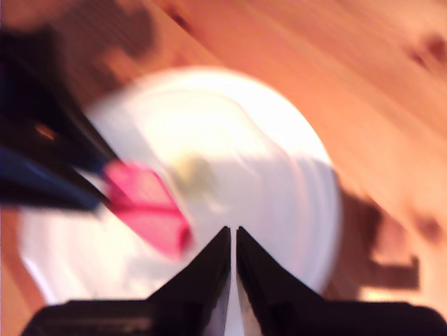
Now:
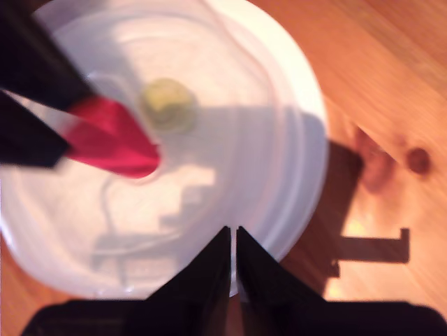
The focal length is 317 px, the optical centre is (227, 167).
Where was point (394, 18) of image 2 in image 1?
[394, 97]
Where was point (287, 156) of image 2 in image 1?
[301, 219]
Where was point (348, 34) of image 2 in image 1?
[353, 111]
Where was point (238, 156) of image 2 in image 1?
[256, 218]
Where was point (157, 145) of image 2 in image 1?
[183, 208]
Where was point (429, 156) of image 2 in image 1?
[435, 220]
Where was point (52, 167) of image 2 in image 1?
moved
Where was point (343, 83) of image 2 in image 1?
[350, 153]
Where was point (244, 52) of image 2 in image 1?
[261, 127]
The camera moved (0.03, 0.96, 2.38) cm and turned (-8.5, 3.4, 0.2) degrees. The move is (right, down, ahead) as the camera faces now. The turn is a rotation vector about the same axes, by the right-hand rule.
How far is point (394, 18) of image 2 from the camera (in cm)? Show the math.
Match in image 1: (394, 97)
Lens distortion: small
Corrected for the turn = (394, 97) rotated by (8.5, -3.4, -0.2) degrees = (377, 48)
Shift in y = 48 - 18 = 30 px
Pixels from centre = 48 - 167 = -119 px
Depth = (focal length · move down - pixels from centre · move ahead) / shift = (317 · 0.96 - (-119) · 2.38) / 30 = (304.32 - (-283.22)) / 30 = 587.54 / 30 = 19.6 cm
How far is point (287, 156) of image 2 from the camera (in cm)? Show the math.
Match in image 1: (301, 219)
Lens distortion: small
Corrected for the turn = (301, 219) rotated by (8.5, -3.4, -0.2) degrees = (281, 171)
Shift in y = 171 - 156 = 15 px
Pixels from centre = 171 - 167 = 4 px
Depth = (focal length · move down - pixels from centre · move ahead) / shift = (317 · 0.96 - 4 · 2.38) / 15 = (304.32 - 9.52) / 15 = 294.8 / 15 = 19.7 cm
